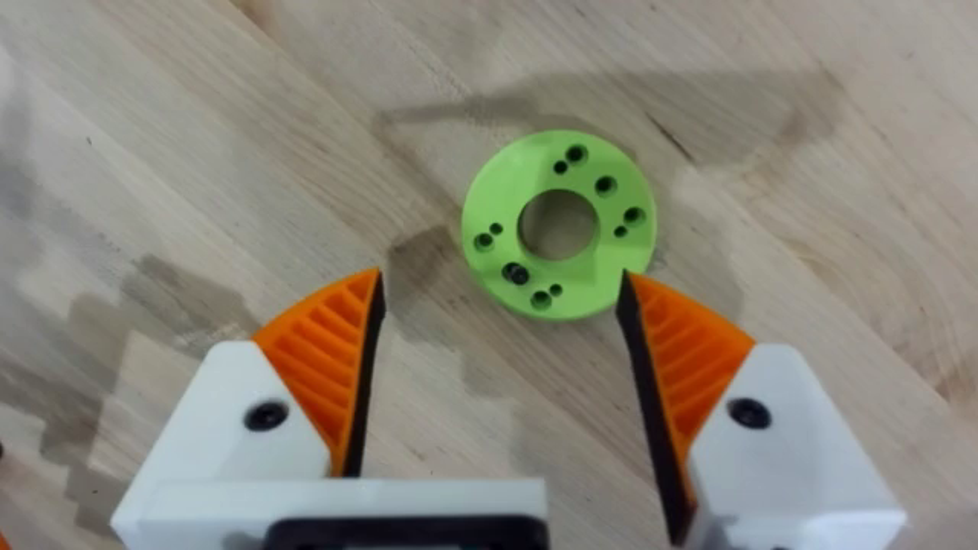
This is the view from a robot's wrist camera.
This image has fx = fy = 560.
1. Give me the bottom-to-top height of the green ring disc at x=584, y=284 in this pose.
Its top is 2.0 cm up.
